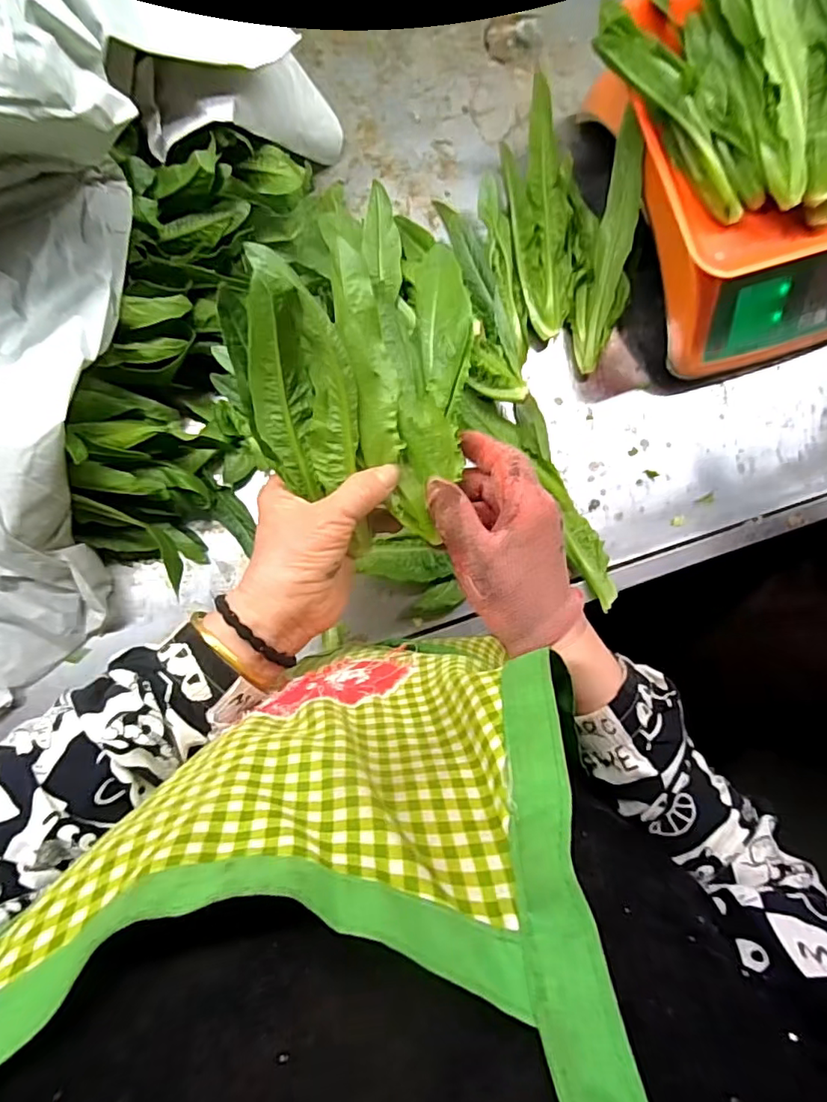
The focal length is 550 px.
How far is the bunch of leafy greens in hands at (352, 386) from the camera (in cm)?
31.6
